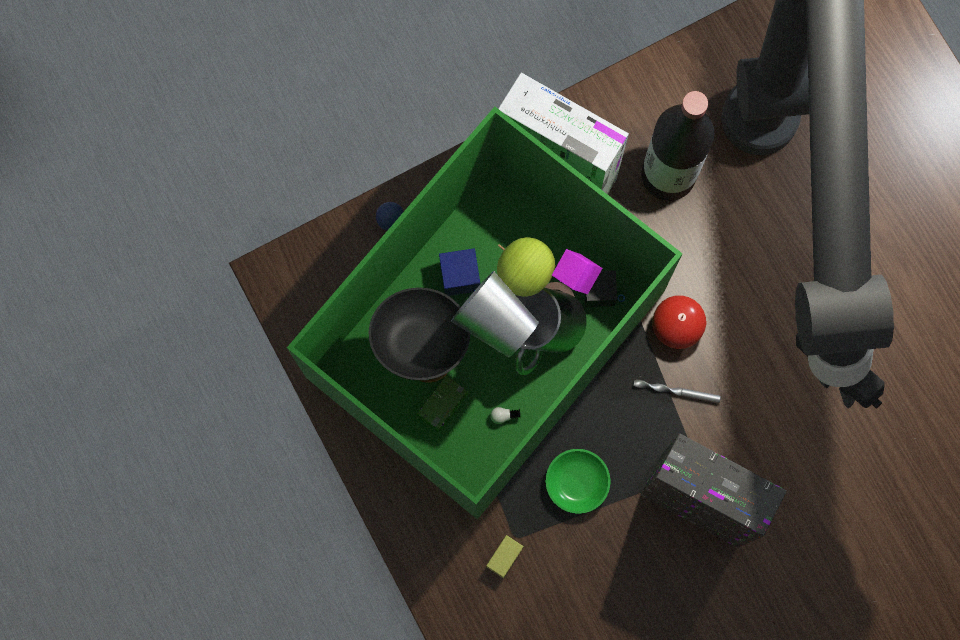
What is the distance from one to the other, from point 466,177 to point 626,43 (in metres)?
0.969

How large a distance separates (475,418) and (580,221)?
300mm

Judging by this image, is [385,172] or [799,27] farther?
[385,172]

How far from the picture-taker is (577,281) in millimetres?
2060

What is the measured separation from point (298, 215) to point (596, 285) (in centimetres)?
93.5

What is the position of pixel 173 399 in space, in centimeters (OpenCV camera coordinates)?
(-54.3, 14.1, 294.3)

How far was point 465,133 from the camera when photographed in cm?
303.9

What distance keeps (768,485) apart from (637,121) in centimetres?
58.5

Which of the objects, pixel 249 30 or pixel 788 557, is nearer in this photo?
pixel 788 557

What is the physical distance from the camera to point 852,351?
1.817 m

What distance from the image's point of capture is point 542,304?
2.232 m

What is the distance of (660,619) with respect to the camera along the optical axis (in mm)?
2177

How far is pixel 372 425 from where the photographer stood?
2110 mm

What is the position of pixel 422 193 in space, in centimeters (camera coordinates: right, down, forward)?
(-7.1, -15.7, 206.6)

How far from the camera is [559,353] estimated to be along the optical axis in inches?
88.40

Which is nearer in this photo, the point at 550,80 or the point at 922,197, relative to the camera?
the point at 922,197

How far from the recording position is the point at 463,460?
7.274 feet
